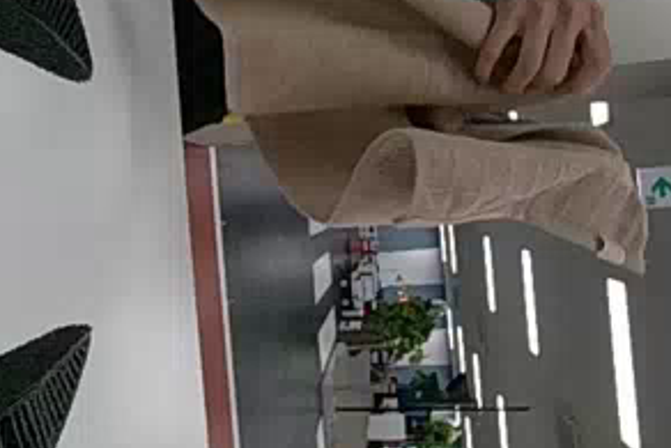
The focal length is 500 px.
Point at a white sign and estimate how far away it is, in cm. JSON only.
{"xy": [665, 194], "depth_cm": 269.1}
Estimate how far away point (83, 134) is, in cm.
41.7
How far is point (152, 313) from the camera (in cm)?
50.9
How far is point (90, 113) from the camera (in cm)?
43.0
